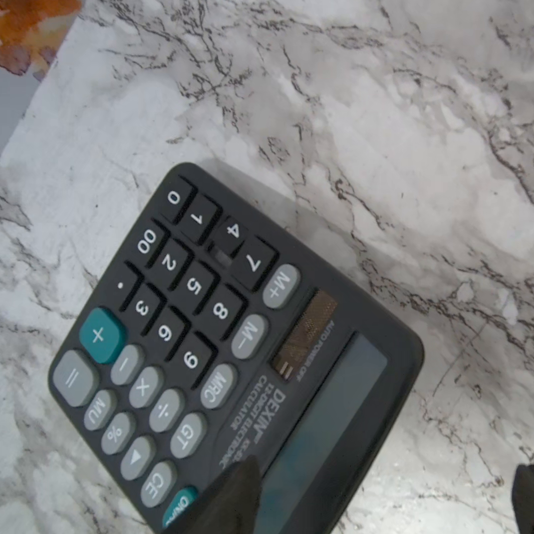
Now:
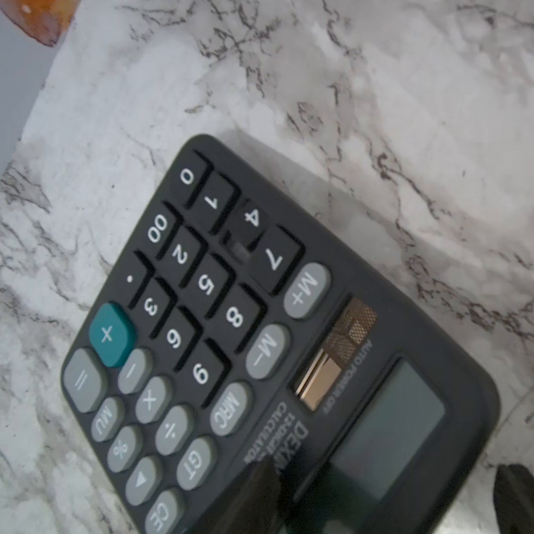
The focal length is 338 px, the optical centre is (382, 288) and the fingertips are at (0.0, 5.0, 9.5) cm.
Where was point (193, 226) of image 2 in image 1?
[180, 238]
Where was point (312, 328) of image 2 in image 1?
[286, 316]
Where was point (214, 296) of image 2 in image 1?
[201, 295]
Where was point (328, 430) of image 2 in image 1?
[300, 393]
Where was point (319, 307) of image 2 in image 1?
[292, 298]
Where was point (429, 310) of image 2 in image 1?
[378, 299]
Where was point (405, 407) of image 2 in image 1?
[359, 367]
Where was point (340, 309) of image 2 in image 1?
[308, 300]
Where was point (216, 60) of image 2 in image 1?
[195, 100]
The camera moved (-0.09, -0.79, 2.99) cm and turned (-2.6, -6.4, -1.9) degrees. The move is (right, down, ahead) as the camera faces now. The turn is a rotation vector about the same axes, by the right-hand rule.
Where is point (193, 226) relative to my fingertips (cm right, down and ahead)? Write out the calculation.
In image 1: (180, 238)
Lens distortion: small
Corrected for the turn = (180, 238) rotated by (2.6, 6.4, 1.9) degrees = (229, 220)
Parallax in x = 229 - 193 = 36 px
Pixels from centre = 229 - 382 = -153 px
Depth = (focal length * move right - pixels from centre * move ahead) / parallax = (338 * (-0.09) - (-153) * 2.99) / 36 = (-30.42 - (-457.47)) / 36 = 427.05 / 36 = 11.9 cm
Right of the camera = (x - centre x) * depth / focal length = (193 - 382) * 11.9 / 338 = -6.7 cm
Down from the camera = (y - centre y) * depth / focal length = (226 - 288) * 11.9 / 338 = -2.2 cm
From the fingertips = (right, down, depth) - fingertips = (-6.7, -2.2, 11.9) - (0.0, 5.0, 9.5) = (-6.7, -7.2, 2.4) cm
Between the fingers? no
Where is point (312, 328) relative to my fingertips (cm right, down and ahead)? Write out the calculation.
In image 1: (286, 316)
Lens distortion: small
Corrected for the turn = (286, 316) rotated by (2.6, 6.4, 1.9) degrees = (325, 298)
Parallax in y = 298 - 328 = -30 px
Pixels from centre = 298 - 288 = 10 px
Depth = (focal length * move down - pixels from centre * move ahead) / parallax = (338 * (-0.79) - 10 * 2.99) / (-30) = (-267.02 - 29.9) / (-30) = -296.92 / (-30) = 9.9 cm
Right of the camera = (x - centre x) * depth / focal length = (312 - 382) * 9.9 / 338 = -2.1 cm
Down from the camera = (y - centre y) * depth / focal length = (328 - 288) * 9.9 / 338 = 1.2 cm
From the fingertips = (right, down, depth) - fingertips = (-2.1, 1.2, 9.9) - (0.0, 5.0, 9.5) = (-2.1, -3.8, 0.4) cm
Between the fingers? no
